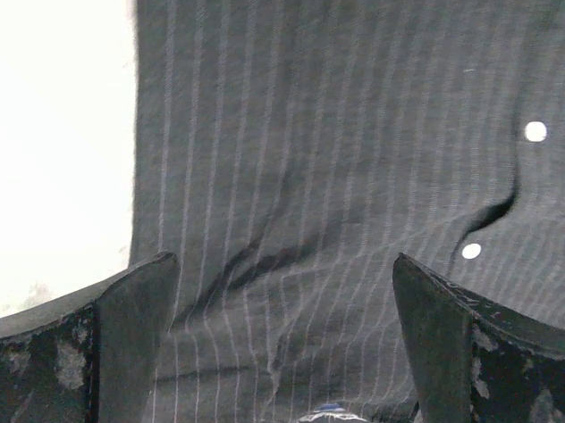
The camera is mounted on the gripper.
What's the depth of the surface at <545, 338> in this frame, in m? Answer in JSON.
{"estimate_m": 0.067}
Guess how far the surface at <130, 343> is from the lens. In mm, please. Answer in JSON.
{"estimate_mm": 110}
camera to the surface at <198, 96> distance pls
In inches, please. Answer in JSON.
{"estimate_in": 6.9}
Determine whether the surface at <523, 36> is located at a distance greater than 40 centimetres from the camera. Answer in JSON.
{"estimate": false}
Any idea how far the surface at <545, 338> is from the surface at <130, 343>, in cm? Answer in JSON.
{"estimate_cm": 10.1}
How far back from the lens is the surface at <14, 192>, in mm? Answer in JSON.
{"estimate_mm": 184}
